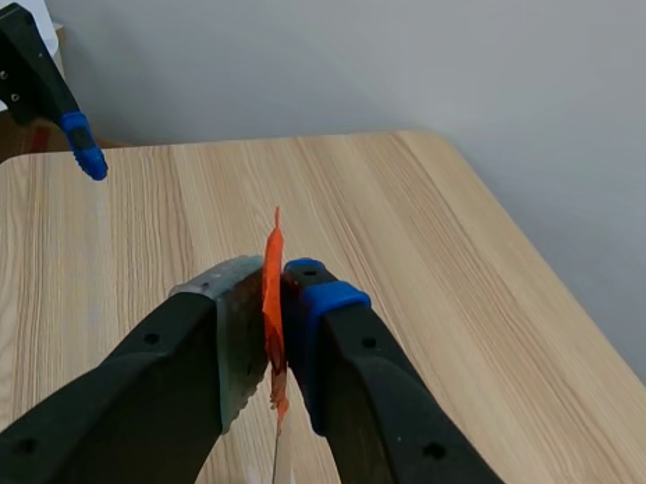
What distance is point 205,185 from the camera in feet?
2.165

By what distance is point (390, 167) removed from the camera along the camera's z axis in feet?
2.413

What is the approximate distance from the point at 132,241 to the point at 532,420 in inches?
17.02

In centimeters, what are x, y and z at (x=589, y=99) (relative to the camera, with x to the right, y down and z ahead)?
(35.2, -18.8, 71.9)

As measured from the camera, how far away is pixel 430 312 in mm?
558

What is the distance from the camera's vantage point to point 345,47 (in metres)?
0.777

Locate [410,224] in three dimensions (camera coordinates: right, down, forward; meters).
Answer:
(0.104, -0.020, 0.655)

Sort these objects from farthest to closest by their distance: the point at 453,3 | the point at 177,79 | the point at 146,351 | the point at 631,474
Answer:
1. the point at 177,79
2. the point at 453,3
3. the point at 631,474
4. the point at 146,351

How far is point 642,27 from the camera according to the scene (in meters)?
0.649

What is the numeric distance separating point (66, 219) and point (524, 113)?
60.1cm

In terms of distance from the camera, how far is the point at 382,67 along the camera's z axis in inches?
30.78

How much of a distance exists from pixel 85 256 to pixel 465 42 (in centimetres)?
54.1

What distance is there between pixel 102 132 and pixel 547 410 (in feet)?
2.846

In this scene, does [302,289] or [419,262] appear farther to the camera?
[419,262]

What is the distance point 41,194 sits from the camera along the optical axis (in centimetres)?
61.2

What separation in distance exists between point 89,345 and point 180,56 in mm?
530

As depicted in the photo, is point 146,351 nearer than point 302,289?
Yes

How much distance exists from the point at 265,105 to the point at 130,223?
35.4 centimetres

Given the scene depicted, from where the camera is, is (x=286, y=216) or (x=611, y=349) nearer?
(x=611, y=349)

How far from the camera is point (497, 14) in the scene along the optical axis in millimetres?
695

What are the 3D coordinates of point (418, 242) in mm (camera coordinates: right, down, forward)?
(110, 1, 633)

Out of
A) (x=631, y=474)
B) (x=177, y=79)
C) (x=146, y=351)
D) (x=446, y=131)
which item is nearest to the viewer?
(x=146, y=351)

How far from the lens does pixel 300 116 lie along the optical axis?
86.6cm
